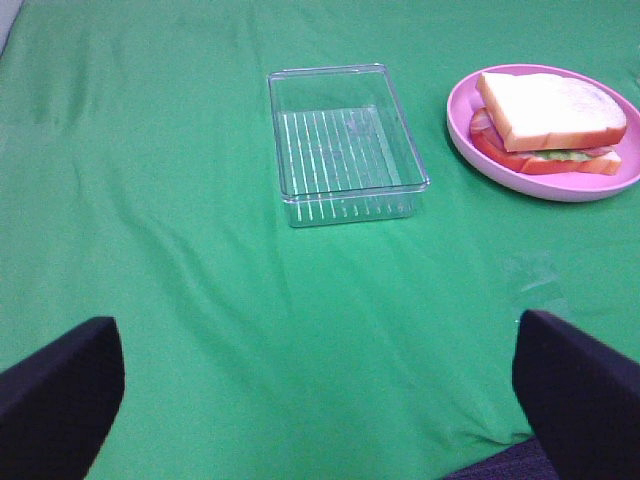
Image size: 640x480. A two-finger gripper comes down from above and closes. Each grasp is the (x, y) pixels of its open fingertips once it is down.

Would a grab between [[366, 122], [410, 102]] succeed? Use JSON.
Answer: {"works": true}

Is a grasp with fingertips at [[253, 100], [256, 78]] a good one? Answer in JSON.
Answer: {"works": false, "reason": "misses"}

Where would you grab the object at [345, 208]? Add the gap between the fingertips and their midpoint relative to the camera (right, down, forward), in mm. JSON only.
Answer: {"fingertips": [[373, 143], [425, 144]], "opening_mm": 53, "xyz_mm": [84, -77, 511]}

